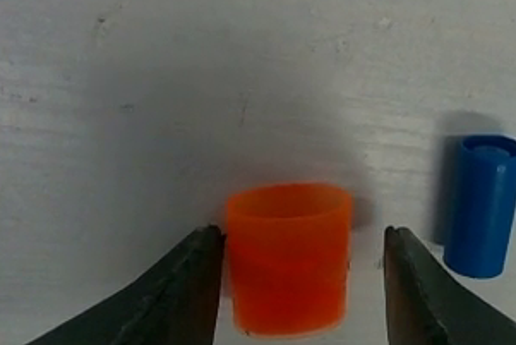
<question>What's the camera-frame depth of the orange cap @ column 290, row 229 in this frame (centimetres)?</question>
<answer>14 centimetres</answer>
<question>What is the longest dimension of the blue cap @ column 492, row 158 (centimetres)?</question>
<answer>3 centimetres</answer>
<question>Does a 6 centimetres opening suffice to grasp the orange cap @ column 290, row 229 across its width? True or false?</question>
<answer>True</answer>
